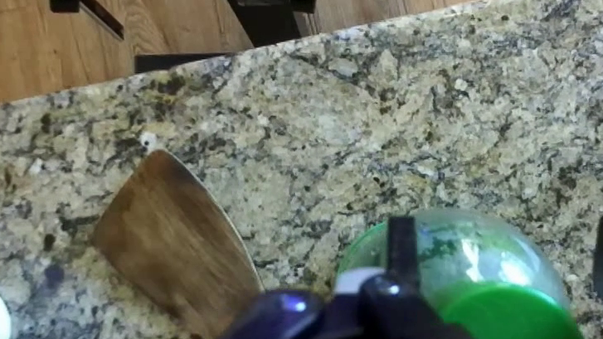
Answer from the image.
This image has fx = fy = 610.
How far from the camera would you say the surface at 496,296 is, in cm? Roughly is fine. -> About 14 cm from the camera.
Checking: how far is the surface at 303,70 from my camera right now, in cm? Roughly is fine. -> Looks like 41 cm.
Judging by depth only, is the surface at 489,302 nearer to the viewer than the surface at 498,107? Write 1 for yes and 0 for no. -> 1
